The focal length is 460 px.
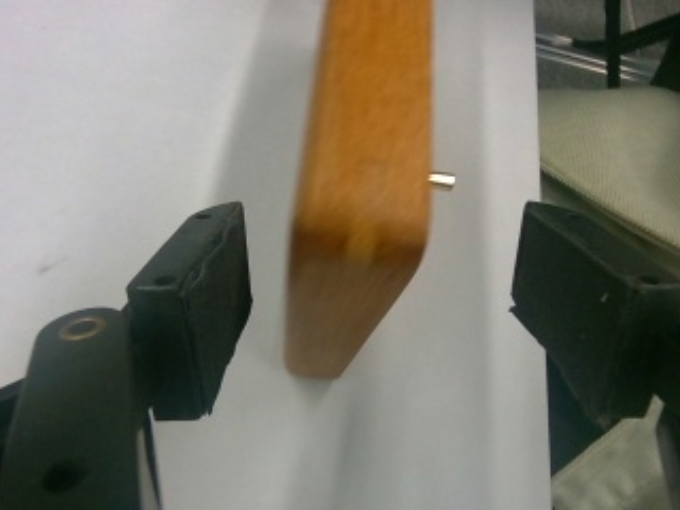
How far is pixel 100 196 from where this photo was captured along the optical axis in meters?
0.196

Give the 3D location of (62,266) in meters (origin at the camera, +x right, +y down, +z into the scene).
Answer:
(-0.108, 0.005, 0.182)

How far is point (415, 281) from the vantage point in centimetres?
19.8

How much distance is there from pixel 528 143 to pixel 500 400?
13.3cm

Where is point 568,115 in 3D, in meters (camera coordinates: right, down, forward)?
(0.153, -0.093, 0.303)

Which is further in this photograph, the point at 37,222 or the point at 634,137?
the point at 634,137

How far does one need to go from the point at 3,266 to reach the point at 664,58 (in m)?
0.464

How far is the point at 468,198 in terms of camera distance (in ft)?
0.717

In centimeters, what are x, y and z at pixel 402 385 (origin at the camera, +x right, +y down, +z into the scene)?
(2.5, 5.1, 17.9)

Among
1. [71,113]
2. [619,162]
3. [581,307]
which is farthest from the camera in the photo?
[619,162]

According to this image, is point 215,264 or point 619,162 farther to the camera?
point 619,162

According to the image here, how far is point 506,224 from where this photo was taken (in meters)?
0.215

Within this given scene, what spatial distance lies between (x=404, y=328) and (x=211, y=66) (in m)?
0.160

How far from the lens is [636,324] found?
0.073 meters

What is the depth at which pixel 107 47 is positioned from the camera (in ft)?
0.754

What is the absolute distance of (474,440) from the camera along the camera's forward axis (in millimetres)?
173

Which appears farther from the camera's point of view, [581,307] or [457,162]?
[457,162]

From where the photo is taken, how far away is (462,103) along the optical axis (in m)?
0.243

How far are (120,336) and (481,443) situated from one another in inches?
5.76

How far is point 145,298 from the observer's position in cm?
7.3

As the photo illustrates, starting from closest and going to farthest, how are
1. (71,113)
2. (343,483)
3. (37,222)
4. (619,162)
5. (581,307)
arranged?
1. (581,307)
2. (343,483)
3. (37,222)
4. (71,113)
5. (619,162)

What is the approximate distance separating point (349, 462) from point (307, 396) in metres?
0.028

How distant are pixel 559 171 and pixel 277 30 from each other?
18.1 centimetres
